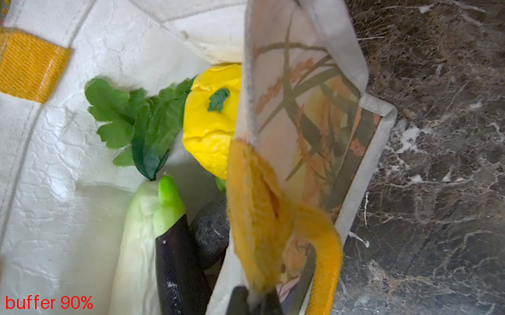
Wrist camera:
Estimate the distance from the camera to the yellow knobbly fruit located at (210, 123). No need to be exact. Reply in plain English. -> The image puts the yellow knobbly fruit located at (210, 123) at a depth of 15cm.
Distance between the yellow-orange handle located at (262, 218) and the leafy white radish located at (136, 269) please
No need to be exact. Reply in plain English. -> As the crow flies, the yellow-orange handle located at (262, 218) to the leafy white radish located at (136, 269) is 18cm.
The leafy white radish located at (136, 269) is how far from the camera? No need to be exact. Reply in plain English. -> The camera sees the leafy white radish located at (136, 269) at a depth of 23cm.
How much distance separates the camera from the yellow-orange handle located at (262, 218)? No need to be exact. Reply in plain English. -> The distance from the camera to the yellow-orange handle located at (262, 218) is 9cm.
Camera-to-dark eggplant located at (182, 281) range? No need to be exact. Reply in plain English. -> The depth of the dark eggplant located at (182, 281) is 21cm.
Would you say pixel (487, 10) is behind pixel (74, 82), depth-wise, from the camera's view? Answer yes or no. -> yes
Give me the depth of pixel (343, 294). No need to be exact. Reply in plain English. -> Looking through the camera, pixel (343, 294) is about 27cm away.
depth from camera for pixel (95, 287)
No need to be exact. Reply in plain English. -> From the viewpoint of this photo, pixel (95, 287) is 23cm away.
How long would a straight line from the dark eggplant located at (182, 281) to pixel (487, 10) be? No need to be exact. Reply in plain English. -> A string stretched from the dark eggplant located at (182, 281) to pixel (487, 10) would measure 32cm.
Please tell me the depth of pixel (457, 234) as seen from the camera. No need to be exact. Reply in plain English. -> The scene depth at pixel (457, 234) is 24cm.
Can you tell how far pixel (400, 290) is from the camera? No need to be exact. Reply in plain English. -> The depth of pixel (400, 290) is 25cm.
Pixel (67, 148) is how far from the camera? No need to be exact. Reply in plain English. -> Pixel (67, 148) is at a depth of 20cm.
